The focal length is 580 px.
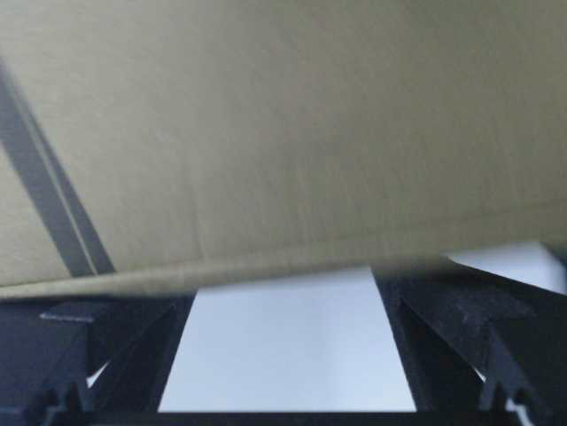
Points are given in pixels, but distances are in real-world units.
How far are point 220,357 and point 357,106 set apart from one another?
232 mm

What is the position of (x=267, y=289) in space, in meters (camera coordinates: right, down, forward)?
(-0.006, 0.035, 0.295)

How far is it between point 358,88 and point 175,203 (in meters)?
0.034

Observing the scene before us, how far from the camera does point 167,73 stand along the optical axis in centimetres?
8.7

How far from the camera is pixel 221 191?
9.3cm

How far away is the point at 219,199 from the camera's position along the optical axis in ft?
0.306

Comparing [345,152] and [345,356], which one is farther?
[345,356]

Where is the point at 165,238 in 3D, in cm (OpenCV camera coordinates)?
(-1.9, 0.3, 9.6)

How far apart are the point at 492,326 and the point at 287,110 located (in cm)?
4.5

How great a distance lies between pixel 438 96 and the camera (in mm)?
87

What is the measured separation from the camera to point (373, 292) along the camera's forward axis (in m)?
0.291

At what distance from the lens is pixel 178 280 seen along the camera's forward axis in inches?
3.79

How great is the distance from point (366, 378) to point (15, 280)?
8.91 inches

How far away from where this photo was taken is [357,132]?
0.293ft

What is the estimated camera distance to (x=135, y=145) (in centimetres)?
9.1

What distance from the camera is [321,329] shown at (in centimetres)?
29.5

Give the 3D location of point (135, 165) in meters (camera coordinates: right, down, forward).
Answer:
(-0.023, -0.009, 0.092)

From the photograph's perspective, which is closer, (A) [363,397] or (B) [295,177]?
(B) [295,177]

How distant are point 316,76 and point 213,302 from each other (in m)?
0.223

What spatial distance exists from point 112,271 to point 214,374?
0.701 ft
